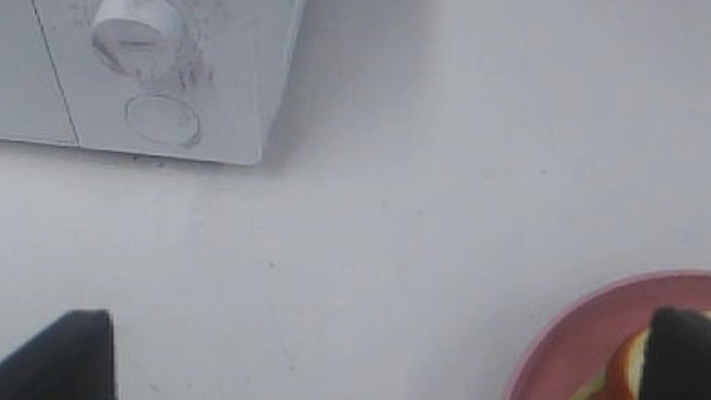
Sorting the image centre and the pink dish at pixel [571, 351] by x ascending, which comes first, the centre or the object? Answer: The centre
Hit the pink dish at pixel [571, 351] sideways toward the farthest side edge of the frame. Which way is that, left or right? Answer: Left
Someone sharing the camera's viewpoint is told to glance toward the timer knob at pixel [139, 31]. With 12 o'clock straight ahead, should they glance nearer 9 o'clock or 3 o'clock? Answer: 9 o'clock
